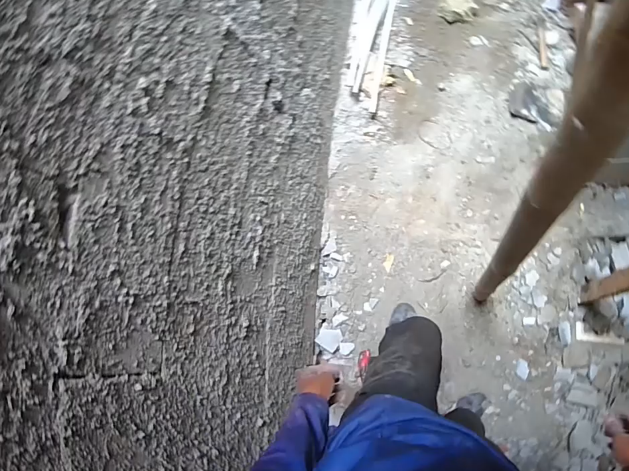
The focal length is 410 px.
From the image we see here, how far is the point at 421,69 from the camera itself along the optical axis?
1618 mm

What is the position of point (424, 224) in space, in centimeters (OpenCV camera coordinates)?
(39.2, -3.7, 144.7)

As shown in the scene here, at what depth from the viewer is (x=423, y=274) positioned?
1.400 meters

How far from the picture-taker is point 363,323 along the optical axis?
1.408 metres

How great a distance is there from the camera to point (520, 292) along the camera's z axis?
1.290 m

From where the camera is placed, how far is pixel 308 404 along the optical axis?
1.901 feet

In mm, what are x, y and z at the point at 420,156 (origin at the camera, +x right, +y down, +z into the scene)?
(400, -303, 1512)

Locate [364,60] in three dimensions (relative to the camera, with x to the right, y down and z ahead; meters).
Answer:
(0.189, -0.734, 1.619)

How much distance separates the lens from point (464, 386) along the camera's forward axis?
4.339 feet

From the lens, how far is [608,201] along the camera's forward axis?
124.2 cm

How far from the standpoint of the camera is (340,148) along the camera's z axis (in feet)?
5.114

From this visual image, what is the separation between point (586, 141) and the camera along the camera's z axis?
0.243 metres
